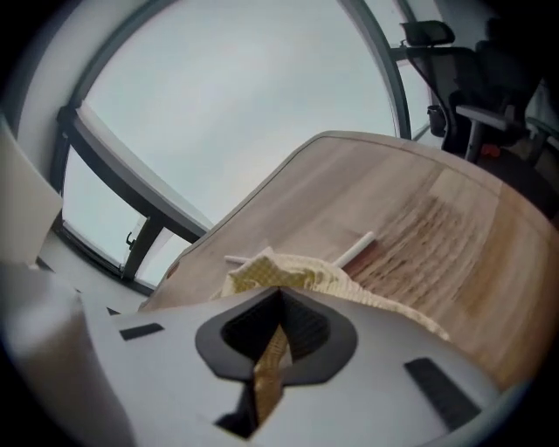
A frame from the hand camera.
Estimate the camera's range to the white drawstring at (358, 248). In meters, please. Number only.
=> 0.115
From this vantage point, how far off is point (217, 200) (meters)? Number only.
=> 0.699
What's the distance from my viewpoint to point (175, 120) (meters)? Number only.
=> 0.413
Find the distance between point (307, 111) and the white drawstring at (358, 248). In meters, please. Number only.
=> 0.745
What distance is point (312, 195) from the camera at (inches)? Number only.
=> 8.0
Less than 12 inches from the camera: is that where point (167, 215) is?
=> nope
